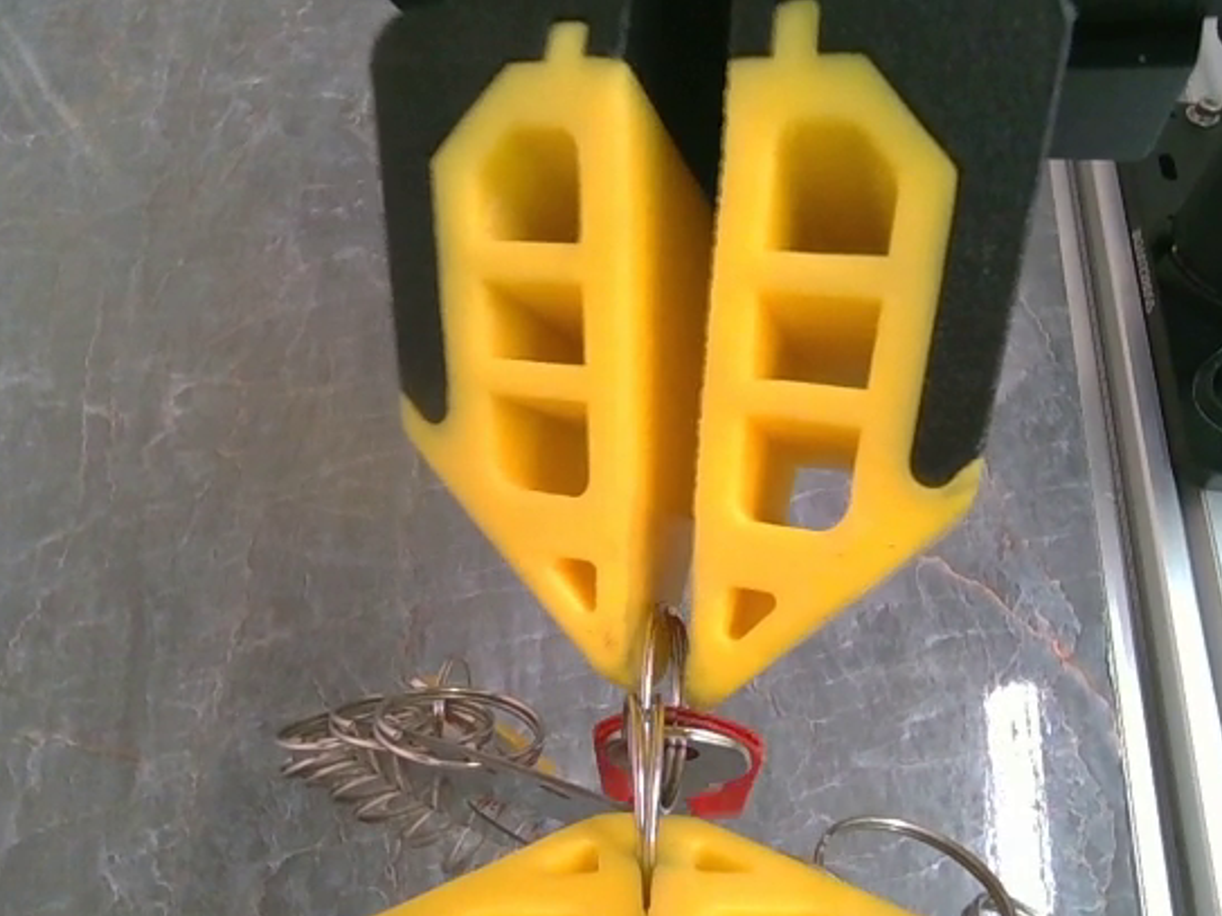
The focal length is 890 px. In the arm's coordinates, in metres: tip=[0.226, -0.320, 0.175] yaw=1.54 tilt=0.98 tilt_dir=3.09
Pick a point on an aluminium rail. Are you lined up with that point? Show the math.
Aluminium rail: at (1209, 669)
Where the gripper would land if lowered straight down: (646, 860)
Error right in the image: about 0.178 m
Error up in the image: about 0.084 m
Image right, in the arm's axes = (cos(yaw), sin(yaw)) = (cos(1.54), sin(1.54)) = (0.031, 1.000)
Image up, in the arm's axes = (-sin(yaw), cos(yaw)) = (-1.000, 0.031)
Move = error right * image right + error up * image up = 0.178 * (0.031, 1.000) + 0.084 * (-1.000, 0.031) = (-0.078, 0.181) m
Goal = tip + move = (0.226, -0.320) + (-0.078, 0.181) = (0.148, -0.139) m
Distance to move = sqrt((-0.078)^2 + 0.181^2) = 0.197 m
Lined up (within 0.02 m)? 0.197 >= 0.02, so no
